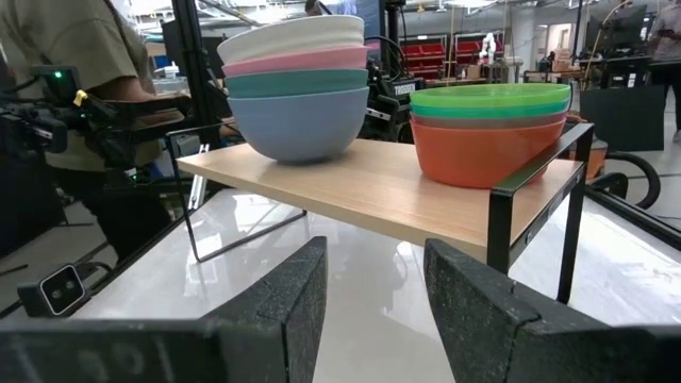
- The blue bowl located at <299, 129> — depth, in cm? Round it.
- Approx. 35 centimetres.
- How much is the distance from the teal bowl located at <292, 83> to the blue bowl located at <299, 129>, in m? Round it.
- Approx. 0.05 metres.
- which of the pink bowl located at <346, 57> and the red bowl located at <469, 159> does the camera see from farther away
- The pink bowl.
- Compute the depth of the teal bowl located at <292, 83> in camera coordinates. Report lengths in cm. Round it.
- Approx. 33 centimetres.
